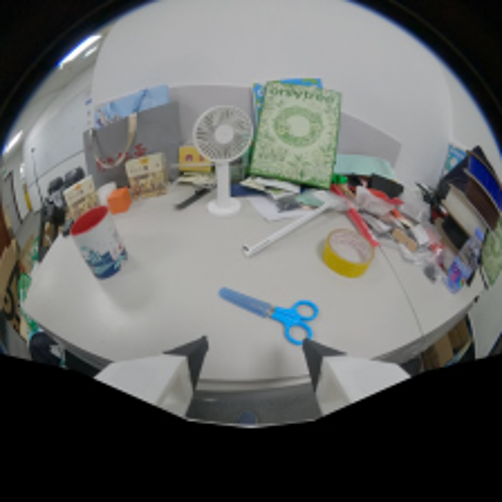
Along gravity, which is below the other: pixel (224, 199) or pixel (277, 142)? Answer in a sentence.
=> The one that's lower is pixel (224, 199).
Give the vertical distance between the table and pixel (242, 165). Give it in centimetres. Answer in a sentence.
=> Measured up from the table, pixel (242, 165) is at 5.4 cm.
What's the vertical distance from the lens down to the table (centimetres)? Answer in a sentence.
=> The lens's height over the table is 21.2 cm.
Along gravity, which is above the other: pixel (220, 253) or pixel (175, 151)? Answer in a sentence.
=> The one that's higher is pixel (175, 151).
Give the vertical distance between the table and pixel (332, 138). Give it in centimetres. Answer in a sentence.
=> Measured up from the table, pixel (332, 138) is at 15.7 cm.
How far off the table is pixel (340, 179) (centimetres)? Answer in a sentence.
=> Pixel (340, 179) is 5.2 cm above the table.
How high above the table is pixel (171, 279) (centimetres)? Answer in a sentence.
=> Pixel (171, 279) is 0.0 cm above the table.
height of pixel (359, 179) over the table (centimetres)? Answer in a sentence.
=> Measured up from the table, pixel (359, 179) is at 5.9 cm.
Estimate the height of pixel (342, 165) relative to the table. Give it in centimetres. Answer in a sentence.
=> Pixel (342, 165) is 6.9 cm above the table.
